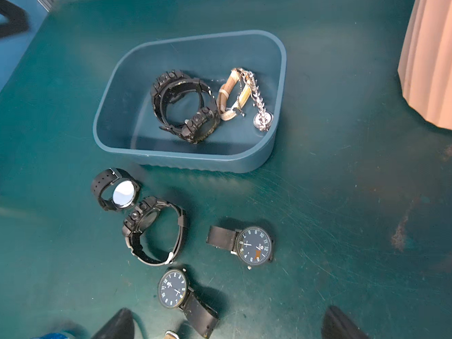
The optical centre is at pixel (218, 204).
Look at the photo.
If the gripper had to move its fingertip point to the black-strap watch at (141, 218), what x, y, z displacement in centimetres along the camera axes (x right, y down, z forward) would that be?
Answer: -9.3, -2.7, 17.2
